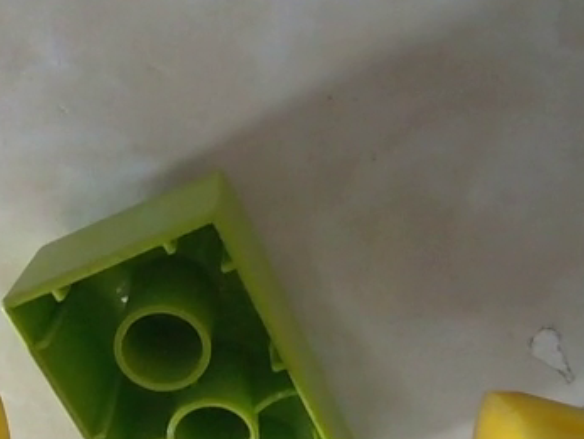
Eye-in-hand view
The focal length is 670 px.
Guess how far the spot at pixel (132,137) is from the lens. In m, please. Use a full sentence.
Answer: The photo places the spot at pixel (132,137) at a depth of 0.101 m.
From where this photo was taken, how far away is the spot at pixel (375,411)? In m, please. Use a full sentence.
Answer: The distance from the camera to the spot at pixel (375,411) comes out to 0.122 m.
What's the z-distance of the spot at pixel (286,210) from the camera? In m, please. Use a full sentence.
Answer: The spot at pixel (286,210) is at a depth of 0.107 m.
So how far away from us is the spot at pixel (380,32) in this picture? In m, please. Use a full sentence.
Answer: The photo places the spot at pixel (380,32) at a depth of 0.098 m.
For this image, determine the depth of the spot at pixel (534,73). In m, please. Tell me briefly.
Answer: The spot at pixel (534,73) sits 0.102 m from the camera.
